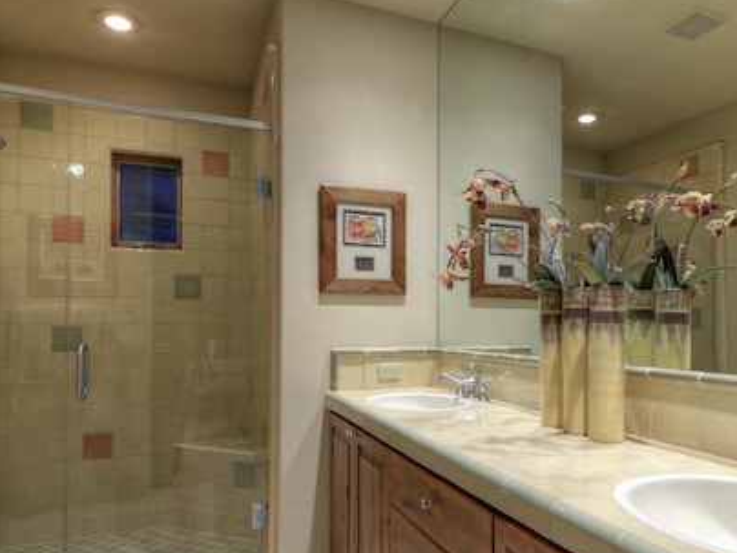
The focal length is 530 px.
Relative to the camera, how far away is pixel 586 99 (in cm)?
161

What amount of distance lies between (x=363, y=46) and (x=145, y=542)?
2.45 metres

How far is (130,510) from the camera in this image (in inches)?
105

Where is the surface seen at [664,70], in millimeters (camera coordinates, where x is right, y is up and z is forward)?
(760, 525, 1322)

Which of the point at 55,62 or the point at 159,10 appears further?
the point at 55,62

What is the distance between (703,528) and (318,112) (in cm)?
197

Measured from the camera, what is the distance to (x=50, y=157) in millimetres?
2553

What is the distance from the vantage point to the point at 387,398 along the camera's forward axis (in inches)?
77.8

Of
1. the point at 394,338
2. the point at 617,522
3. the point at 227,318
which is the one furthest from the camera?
the point at 227,318

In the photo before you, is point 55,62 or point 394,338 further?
point 55,62

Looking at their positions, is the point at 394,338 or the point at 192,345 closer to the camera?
the point at 394,338

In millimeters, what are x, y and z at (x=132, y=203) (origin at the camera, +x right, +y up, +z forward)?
(-1154, 349, 2857)

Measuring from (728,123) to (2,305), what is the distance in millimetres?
2802

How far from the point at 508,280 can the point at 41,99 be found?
6.39ft

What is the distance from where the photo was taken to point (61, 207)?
2.62m

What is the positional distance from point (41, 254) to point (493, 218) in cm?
201

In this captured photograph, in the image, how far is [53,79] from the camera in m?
3.09

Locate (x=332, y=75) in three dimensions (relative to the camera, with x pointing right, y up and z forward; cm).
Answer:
(-13, 82, 231)

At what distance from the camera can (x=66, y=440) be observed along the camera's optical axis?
2532mm

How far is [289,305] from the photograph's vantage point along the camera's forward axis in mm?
2175

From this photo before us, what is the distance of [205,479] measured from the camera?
2.64 metres

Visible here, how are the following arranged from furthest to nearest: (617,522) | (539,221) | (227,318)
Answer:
(227,318) > (539,221) > (617,522)

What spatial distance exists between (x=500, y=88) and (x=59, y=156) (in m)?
1.92
